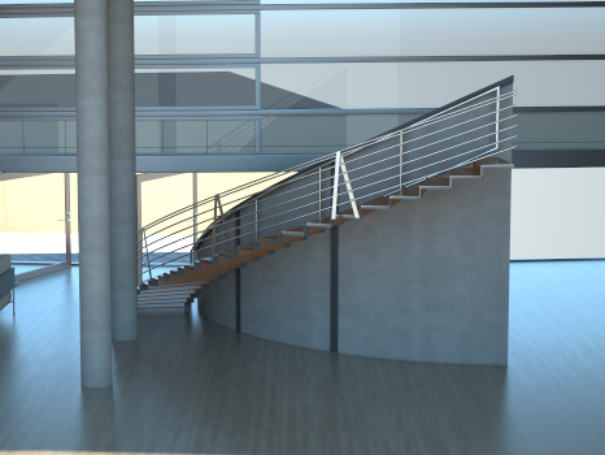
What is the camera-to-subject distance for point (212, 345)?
51.7 feet

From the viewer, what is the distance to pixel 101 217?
44.0 feet

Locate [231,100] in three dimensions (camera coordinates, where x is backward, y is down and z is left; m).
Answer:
(-19.55, -2.16, 1.20)

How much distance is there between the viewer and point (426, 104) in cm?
2001

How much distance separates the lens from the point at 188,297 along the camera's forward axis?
17571 mm

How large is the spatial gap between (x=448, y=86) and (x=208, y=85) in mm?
4117

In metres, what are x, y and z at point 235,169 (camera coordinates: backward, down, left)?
(-19.43, -0.97, 1.13)

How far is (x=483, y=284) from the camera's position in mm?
14861

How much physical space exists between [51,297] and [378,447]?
28.2 feet

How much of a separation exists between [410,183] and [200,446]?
15.5ft

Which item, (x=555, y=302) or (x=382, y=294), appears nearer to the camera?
(x=382, y=294)

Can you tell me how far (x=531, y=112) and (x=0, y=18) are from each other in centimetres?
930

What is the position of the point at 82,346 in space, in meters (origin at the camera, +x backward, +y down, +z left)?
(-13.64, 1.42, 2.62)

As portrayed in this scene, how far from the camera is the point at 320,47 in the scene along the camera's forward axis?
19.6m

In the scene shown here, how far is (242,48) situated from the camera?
19428mm

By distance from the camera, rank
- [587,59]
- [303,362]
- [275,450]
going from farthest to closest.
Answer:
[587,59] → [303,362] → [275,450]

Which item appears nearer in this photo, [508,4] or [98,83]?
[98,83]

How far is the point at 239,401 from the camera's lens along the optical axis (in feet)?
43.4

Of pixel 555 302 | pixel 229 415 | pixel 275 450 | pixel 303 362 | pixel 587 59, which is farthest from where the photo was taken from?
pixel 587 59

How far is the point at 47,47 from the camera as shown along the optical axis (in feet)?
63.5

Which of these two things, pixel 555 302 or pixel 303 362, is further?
pixel 555 302

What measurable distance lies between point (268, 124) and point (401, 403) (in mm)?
7572

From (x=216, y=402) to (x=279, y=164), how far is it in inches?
277
